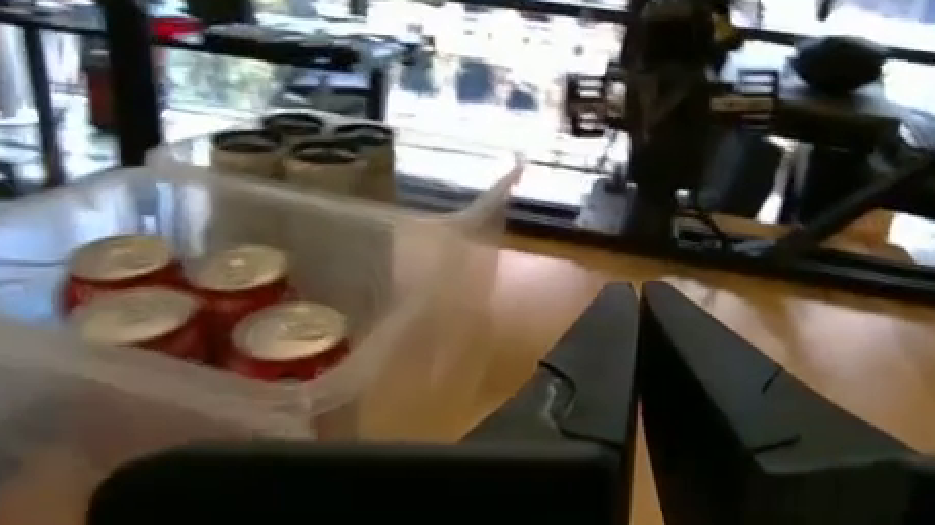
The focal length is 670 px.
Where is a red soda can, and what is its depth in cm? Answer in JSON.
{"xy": [290, 341], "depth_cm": 34.5}
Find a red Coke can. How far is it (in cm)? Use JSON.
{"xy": [140, 316], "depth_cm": 34.0}
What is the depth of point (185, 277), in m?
0.396
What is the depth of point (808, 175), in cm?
102.1
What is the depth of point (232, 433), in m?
0.259
